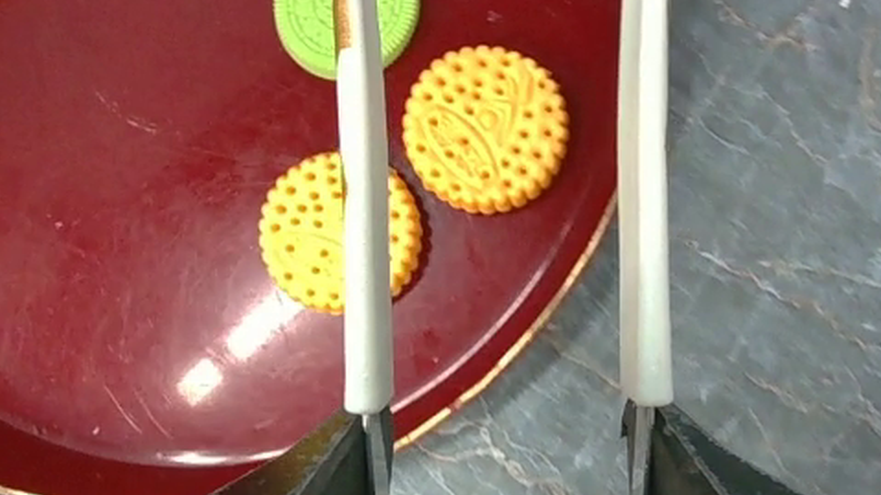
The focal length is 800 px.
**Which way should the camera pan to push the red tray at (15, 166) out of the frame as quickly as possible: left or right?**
right

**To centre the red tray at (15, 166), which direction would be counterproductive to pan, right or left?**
right

